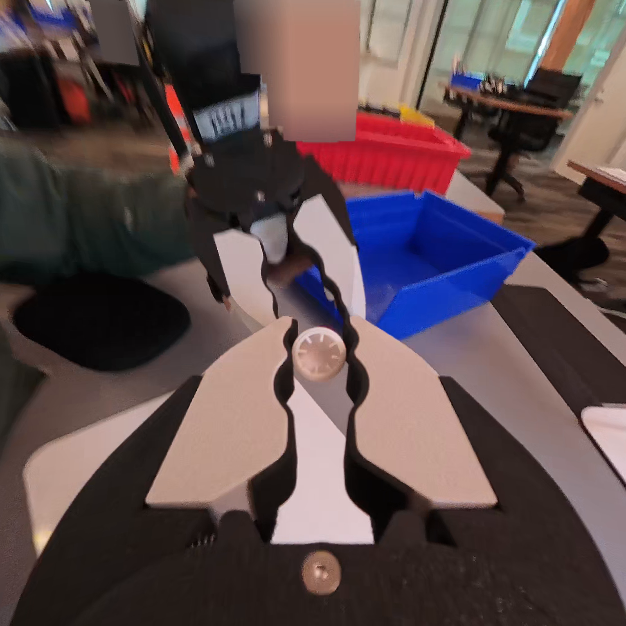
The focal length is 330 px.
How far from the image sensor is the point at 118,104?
4104 mm

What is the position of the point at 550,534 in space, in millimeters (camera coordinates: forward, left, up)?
(53, -42, -39)

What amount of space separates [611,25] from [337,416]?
6729mm

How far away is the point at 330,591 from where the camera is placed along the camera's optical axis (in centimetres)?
4.4

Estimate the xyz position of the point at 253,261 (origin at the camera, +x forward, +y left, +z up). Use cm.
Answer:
(20.8, 3.6, 3.0)

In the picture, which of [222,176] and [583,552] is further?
[222,176]

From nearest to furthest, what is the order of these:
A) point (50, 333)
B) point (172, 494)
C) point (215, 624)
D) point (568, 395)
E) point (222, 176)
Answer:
point (215, 624)
point (172, 494)
point (222, 176)
point (50, 333)
point (568, 395)

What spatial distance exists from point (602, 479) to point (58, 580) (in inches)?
16.58

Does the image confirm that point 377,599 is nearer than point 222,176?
Yes

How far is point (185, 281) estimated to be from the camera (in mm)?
472

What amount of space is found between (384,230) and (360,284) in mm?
399

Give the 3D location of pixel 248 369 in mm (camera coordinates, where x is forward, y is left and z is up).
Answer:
(97, 19, -17)

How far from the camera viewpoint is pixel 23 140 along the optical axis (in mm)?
3113

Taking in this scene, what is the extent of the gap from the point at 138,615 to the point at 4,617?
25.2 cm

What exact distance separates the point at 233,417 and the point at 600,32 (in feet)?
22.391

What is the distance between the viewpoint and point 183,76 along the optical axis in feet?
0.520

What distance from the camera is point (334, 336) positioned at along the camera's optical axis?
11.1cm

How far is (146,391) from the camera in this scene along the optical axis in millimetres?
319

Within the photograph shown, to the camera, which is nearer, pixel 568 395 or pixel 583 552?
pixel 583 552

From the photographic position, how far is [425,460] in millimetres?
68

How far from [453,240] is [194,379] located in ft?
1.843

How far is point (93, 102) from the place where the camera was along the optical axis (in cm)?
414.0

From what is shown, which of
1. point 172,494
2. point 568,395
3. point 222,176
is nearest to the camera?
point 172,494
